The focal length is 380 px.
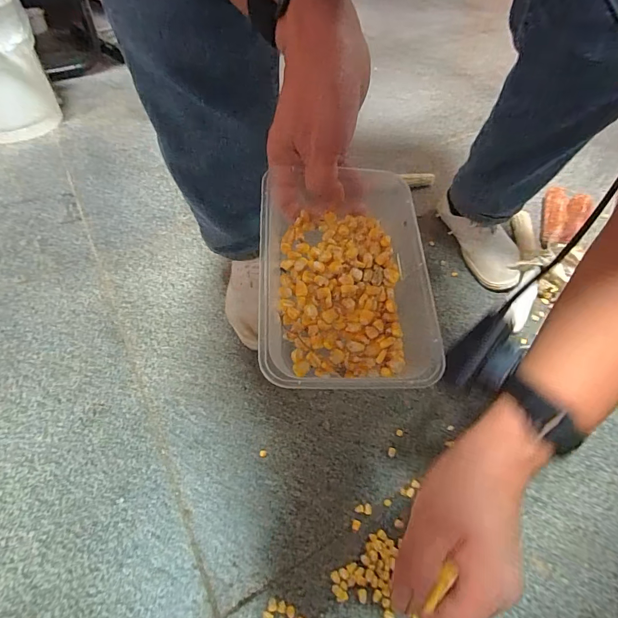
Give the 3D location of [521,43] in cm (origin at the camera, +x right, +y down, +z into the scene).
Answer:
(24.4, -30.4, 43.1)

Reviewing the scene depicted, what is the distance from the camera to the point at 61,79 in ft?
3.67

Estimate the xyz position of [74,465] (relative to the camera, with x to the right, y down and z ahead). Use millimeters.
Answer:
(-297, 198, 477)

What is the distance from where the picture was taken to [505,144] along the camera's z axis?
1.744 feet

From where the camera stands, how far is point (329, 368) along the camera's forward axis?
242 mm

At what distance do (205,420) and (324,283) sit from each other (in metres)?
0.34

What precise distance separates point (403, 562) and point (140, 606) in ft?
1.08

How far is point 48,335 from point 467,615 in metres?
0.65

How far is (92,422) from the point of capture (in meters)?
0.51

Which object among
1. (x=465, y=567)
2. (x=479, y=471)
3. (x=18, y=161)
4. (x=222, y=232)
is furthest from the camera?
(x=18, y=161)

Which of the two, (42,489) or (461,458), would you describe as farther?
(42,489)

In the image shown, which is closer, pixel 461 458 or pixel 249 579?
pixel 461 458

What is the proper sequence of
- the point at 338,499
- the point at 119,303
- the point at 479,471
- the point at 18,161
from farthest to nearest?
the point at 18,161 → the point at 119,303 → the point at 338,499 → the point at 479,471

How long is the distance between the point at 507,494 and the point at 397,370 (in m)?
0.10

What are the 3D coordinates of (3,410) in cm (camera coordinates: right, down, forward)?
(-42.6, 14.1, 52.4)

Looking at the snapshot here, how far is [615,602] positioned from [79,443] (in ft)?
2.11

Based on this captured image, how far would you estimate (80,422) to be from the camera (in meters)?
0.51

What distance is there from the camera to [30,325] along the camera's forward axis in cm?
61.0

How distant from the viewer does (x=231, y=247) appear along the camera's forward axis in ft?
1.80

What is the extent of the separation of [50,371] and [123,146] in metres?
0.66

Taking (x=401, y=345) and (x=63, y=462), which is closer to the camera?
(x=401, y=345)

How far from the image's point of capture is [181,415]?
51.7 cm

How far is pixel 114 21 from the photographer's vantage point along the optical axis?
1.006 ft
